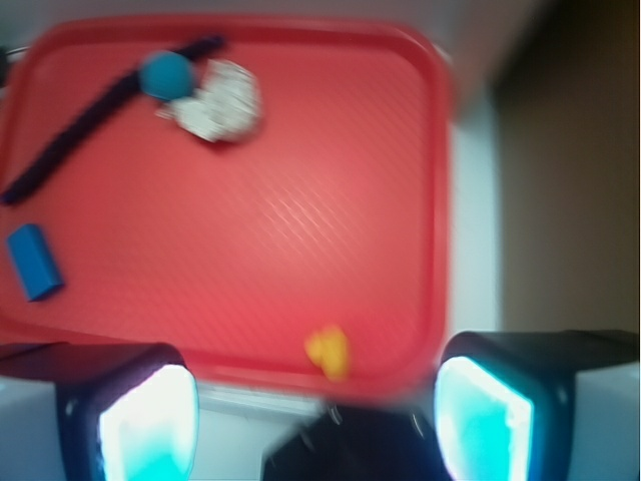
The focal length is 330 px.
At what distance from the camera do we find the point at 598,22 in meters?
0.16

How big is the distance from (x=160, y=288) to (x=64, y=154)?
0.15 meters

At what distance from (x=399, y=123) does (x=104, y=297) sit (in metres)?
0.28

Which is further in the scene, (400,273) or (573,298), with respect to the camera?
(400,273)

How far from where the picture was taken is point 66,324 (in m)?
0.26

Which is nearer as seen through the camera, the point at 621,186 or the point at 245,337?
the point at 621,186

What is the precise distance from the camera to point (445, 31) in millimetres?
258

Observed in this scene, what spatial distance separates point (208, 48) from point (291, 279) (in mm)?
211

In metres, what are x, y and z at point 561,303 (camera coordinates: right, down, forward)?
(0.157, 0.035, 0.191)

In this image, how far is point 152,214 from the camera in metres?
0.27

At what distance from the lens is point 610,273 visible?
0.16m

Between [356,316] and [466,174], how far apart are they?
0.14 metres

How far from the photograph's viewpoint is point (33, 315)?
0.869 feet

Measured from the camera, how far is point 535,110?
0.22 metres

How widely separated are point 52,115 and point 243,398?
1.009 feet

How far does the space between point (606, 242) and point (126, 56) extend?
15.41 inches

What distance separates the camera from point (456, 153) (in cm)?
26.5

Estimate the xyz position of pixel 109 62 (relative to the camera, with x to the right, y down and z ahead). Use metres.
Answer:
(-0.183, -0.171, 0.293)

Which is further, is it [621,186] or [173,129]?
[173,129]

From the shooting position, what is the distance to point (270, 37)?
27.8cm

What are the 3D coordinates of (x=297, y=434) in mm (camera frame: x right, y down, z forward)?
(-5, 134, 229)
